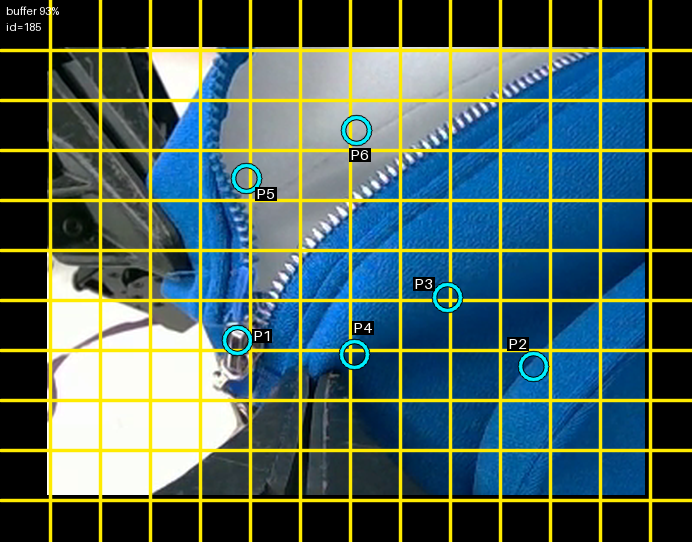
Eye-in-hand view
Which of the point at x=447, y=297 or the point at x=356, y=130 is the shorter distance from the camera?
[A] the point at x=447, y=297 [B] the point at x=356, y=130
A
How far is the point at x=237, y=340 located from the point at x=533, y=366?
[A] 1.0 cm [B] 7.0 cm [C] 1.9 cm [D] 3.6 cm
B
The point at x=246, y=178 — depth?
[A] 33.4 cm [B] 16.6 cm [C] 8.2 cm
B
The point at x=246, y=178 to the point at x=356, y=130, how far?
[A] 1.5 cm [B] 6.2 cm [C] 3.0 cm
C
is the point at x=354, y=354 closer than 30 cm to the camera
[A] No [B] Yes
B
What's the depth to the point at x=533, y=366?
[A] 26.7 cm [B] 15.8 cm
B
